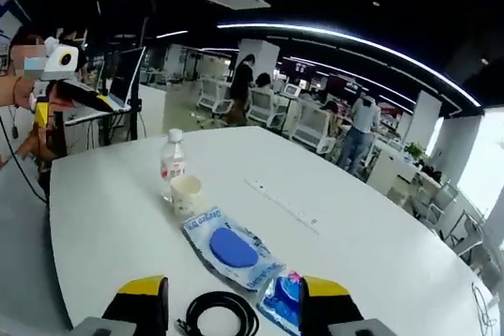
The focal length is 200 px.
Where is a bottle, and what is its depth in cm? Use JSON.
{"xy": [172, 153], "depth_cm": 41.9}
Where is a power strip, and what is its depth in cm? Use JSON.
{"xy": [307, 220], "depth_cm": 52.8}
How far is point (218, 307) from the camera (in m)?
0.28
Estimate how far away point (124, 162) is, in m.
0.60
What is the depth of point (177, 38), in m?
4.43
